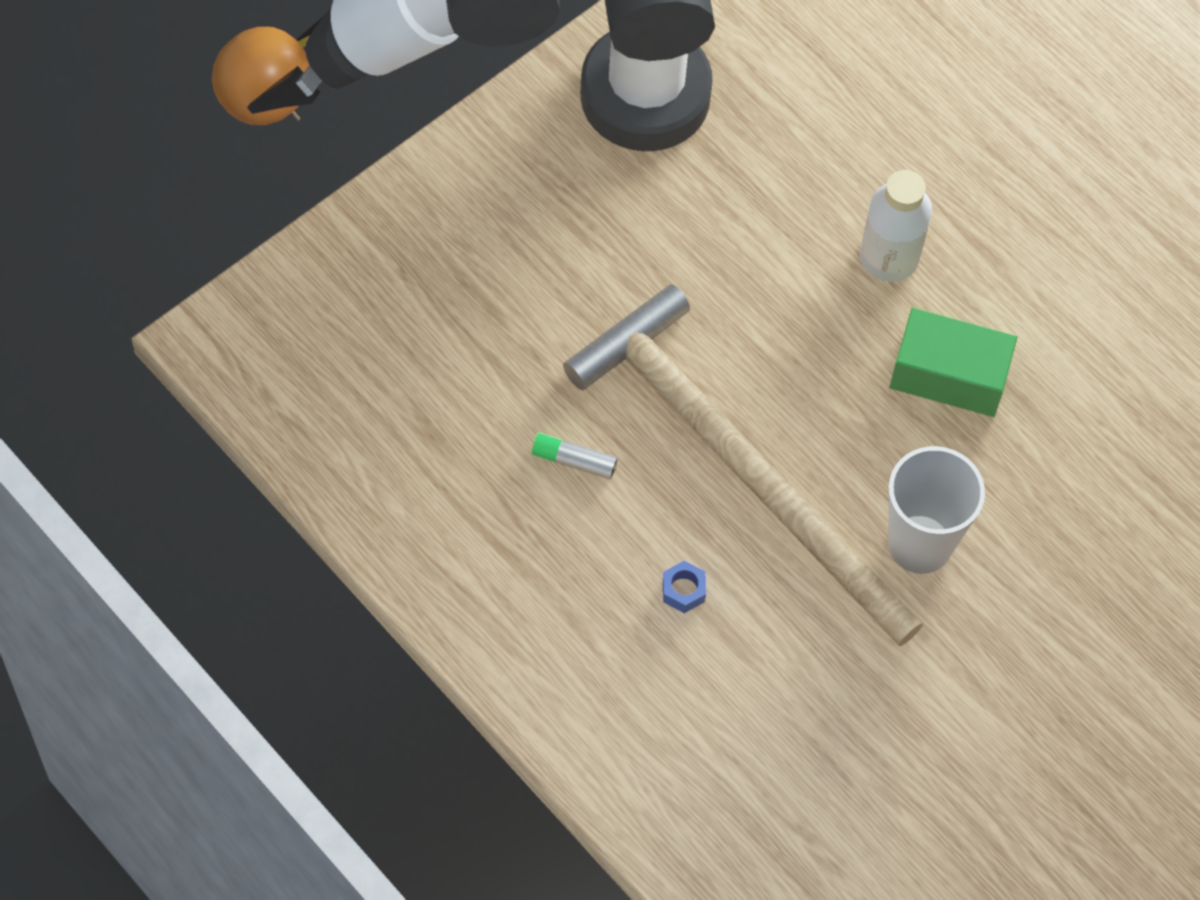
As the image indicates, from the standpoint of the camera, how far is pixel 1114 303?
97.19 inches

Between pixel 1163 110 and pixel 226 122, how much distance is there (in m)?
1.188

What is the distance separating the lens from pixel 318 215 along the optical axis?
2.480 metres

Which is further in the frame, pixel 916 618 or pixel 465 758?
pixel 465 758

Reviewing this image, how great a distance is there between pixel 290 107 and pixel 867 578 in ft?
1.924

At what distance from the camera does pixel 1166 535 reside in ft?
7.812

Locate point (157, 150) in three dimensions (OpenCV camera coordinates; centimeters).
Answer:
(-48.0, -32.5, 333.2)

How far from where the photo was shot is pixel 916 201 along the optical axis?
93.65 inches

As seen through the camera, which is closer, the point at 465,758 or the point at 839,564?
the point at 839,564

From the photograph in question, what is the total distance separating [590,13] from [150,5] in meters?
0.981

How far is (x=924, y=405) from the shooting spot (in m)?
2.423

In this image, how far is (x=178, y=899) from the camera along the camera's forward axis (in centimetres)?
279.6

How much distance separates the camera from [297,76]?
235.5cm

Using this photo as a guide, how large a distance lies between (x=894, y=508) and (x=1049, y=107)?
1.484ft

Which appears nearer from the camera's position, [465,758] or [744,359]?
[744,359]

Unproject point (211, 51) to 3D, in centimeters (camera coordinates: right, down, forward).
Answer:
(-42.8, -43.9, 338.8)

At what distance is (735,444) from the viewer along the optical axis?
7.792 feet
